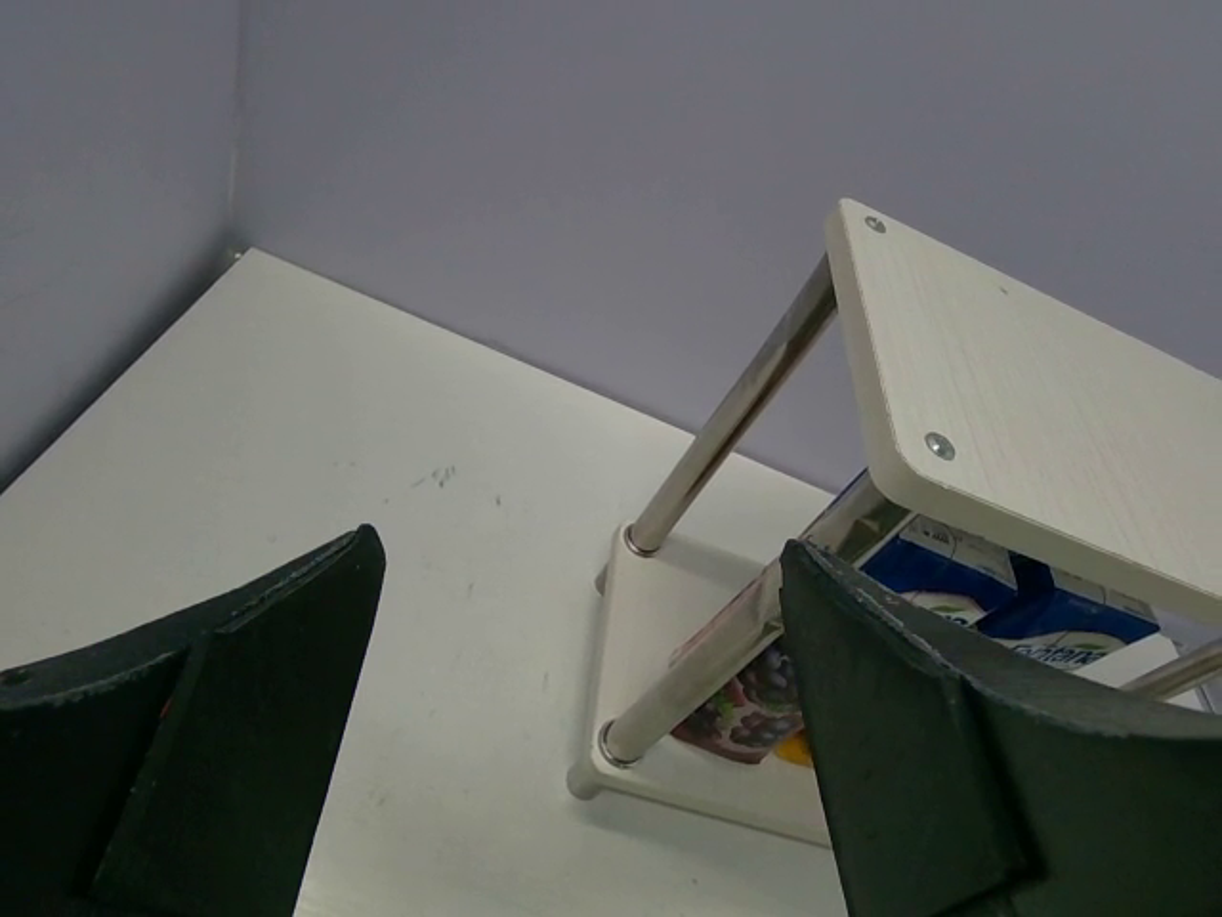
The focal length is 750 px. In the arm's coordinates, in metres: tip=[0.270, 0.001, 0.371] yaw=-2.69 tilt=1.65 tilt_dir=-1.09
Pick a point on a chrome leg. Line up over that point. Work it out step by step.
Chrome leg: pixel (812, 310)
Spot straight below the gripper: below the picture
Gap right in the picture ~ 0.144 m
Gap up in the picture ~ 0.242 m
Picture right, in the arm's axes = (cos(yaw), sin(yaw)) = (cos(-2.69), sin(-2.69)) = (-0.900, -0.436)
Picture up, in the arm's axes = (-sin(yaw), cos(yaw)) = (0.436, -0.900)
Move = gap right * picture right + gap up * picture up = 0.144 * (-0.900, -0.436) + 0.242 * (0.436, -0.900) = (-0.024, -0.281) m
Target = tip + move = (0.270, 0.001) + (-0.024, -0.281) = (0.246, -0.280) m
Length of the move = sqrt((-0.024)**2 + (-0.281)**2) = 0.282 m
Lined up before the move (within 0.02 m)? 0.282 >= 0.02, so no
